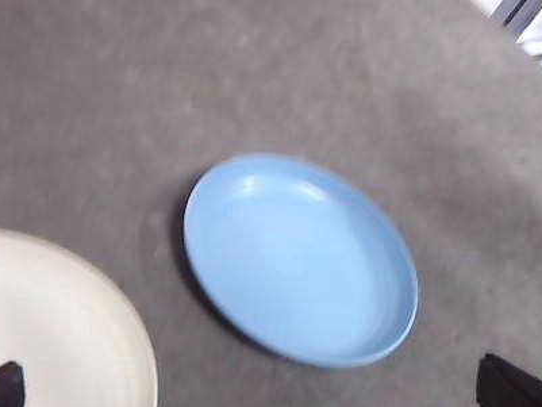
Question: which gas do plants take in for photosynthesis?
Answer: carbon dioxide

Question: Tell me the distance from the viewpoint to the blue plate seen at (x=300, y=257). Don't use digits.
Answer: Fifty-one centimetres.

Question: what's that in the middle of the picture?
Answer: a shallow blue plate or bowl

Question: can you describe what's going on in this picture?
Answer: a shallow blue dish sits on a plain grey surface, with part of a round cream-colored dish at the left edge. dark gripper tips poke in at the bottom corners. the image is a little blurry.

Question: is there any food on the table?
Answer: no, there isn't any

